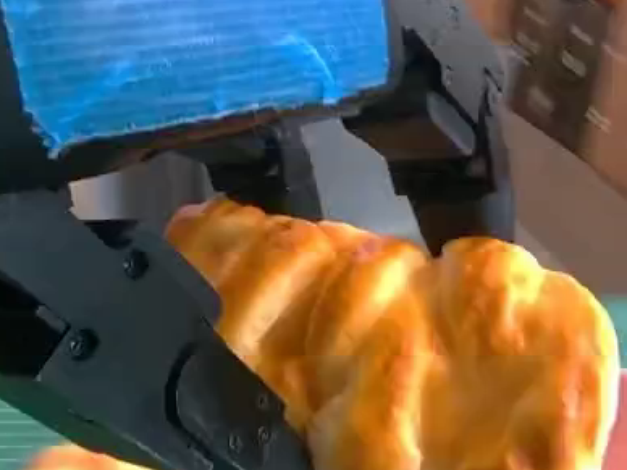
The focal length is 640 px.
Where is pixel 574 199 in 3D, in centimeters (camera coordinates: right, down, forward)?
(98.4, -13.3, 229.3)

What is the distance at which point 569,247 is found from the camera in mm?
1952

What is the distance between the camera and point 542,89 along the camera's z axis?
9.640 feet

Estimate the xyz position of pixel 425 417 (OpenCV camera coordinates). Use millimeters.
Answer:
(19, 30, 104)

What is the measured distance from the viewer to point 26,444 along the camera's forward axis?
15.32 inches

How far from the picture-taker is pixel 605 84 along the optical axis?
2.44m

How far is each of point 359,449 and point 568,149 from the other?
2953mm

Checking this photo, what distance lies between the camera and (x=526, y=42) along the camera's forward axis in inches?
119.95

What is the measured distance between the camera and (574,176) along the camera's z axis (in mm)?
2495

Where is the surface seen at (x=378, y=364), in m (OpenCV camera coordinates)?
(0.011, 0.021, 0.106)

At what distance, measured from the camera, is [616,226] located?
6.860 ft

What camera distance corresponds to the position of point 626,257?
1.91 metres

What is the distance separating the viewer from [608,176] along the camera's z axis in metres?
2.46
